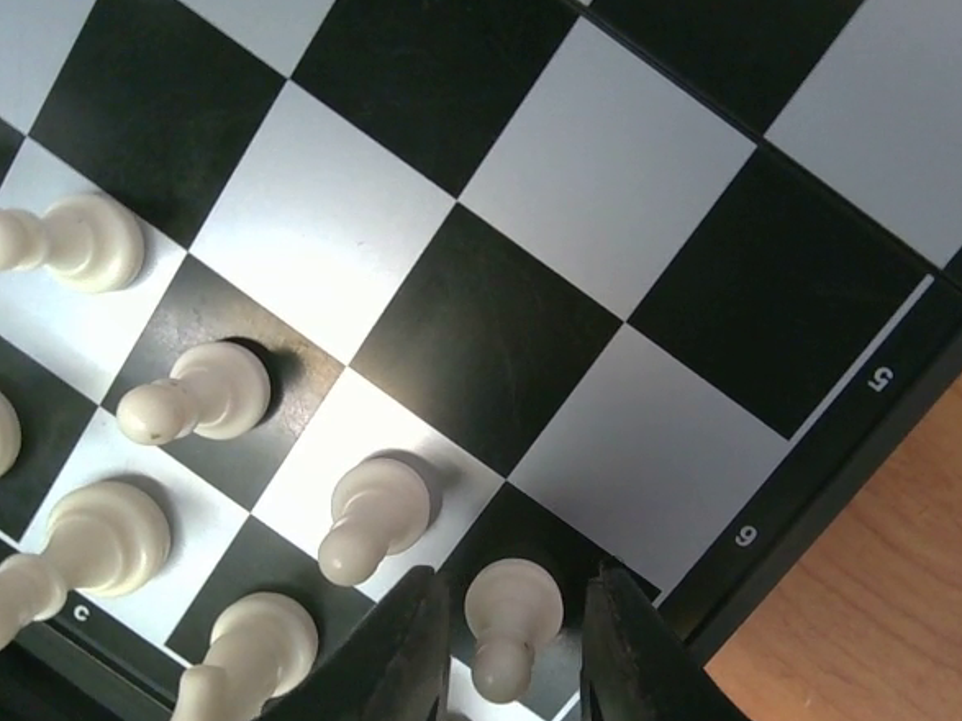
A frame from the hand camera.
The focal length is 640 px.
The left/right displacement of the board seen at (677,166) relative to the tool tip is 2.2 cm right.
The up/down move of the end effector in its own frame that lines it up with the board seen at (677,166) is 5.9 cm up.
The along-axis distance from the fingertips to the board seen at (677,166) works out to 2.7 cm.
